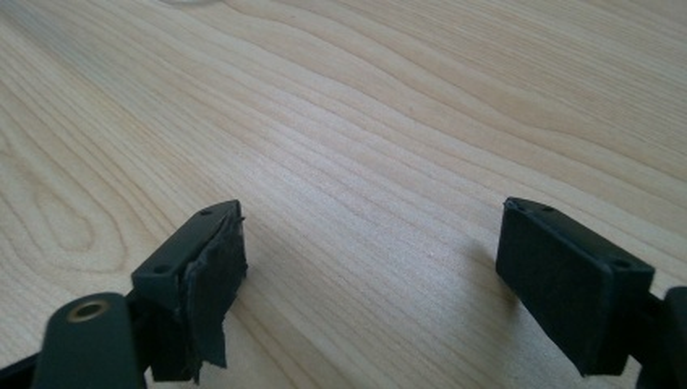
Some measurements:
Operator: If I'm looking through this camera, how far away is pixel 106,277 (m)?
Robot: 0.109m
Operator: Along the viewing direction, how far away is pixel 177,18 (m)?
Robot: 0.166m
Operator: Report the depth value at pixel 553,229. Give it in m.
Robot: 0.072m
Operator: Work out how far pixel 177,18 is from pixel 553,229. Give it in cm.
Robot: 17.8cm
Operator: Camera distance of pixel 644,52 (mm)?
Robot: 151mm
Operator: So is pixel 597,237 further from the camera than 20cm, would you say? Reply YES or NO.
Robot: NO
